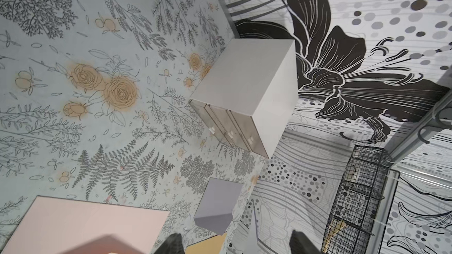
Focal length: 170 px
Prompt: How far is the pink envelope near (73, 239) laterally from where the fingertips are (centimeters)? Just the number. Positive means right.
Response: -22.9

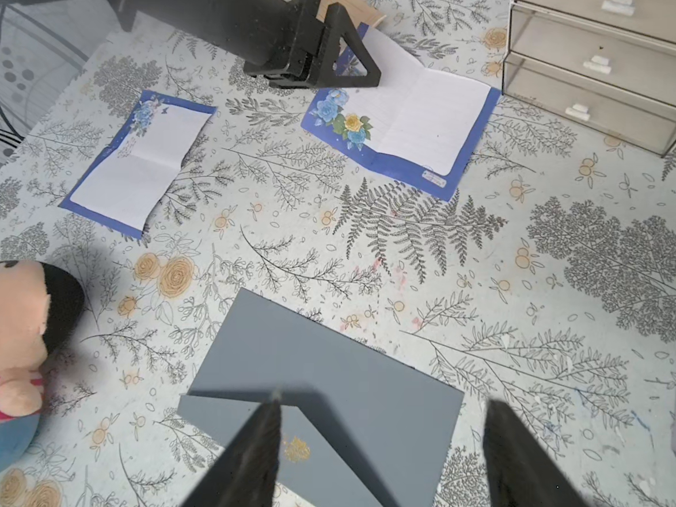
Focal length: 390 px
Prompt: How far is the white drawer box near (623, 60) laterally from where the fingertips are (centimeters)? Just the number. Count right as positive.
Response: +17.4

